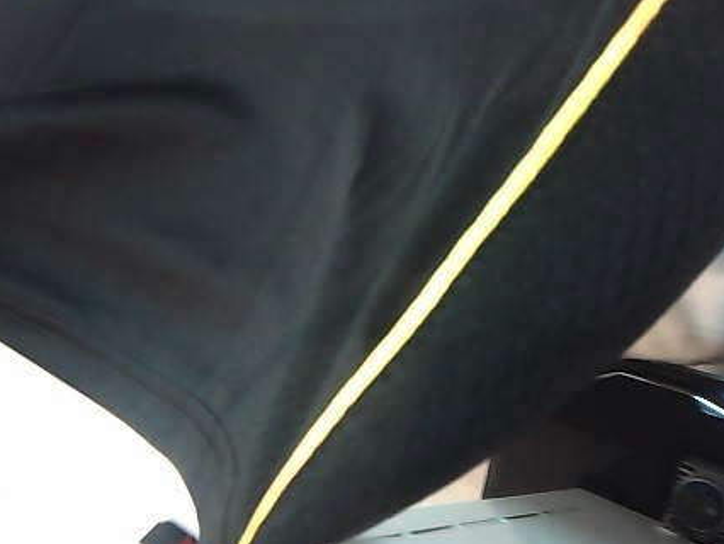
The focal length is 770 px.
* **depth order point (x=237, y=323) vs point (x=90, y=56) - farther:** point (x=90, y=56)
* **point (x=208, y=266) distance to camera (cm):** 27.2
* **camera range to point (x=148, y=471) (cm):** 34.9
